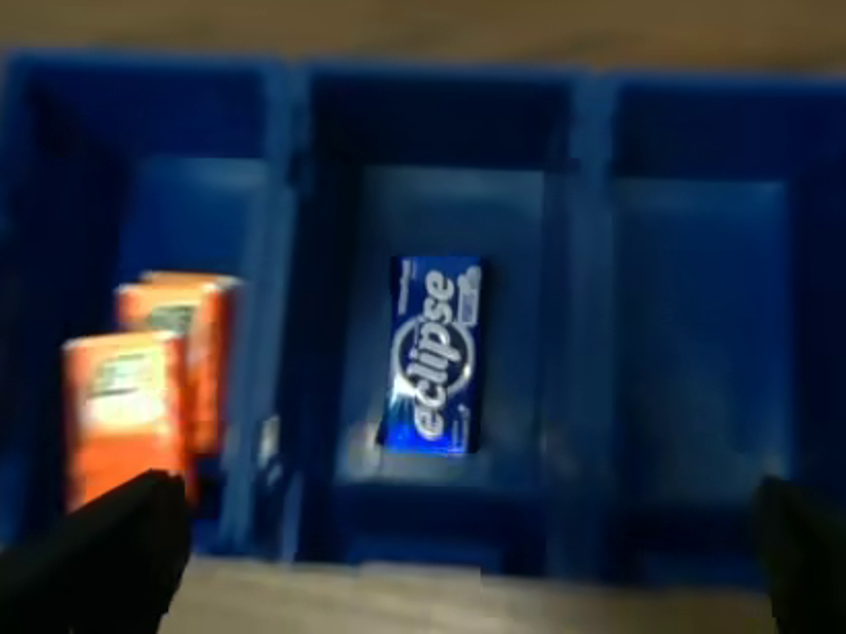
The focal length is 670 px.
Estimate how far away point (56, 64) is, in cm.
22.2
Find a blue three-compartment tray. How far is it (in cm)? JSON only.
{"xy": [678, 206], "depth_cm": 28.8}
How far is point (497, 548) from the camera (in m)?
0.25
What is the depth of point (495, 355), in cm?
27.5
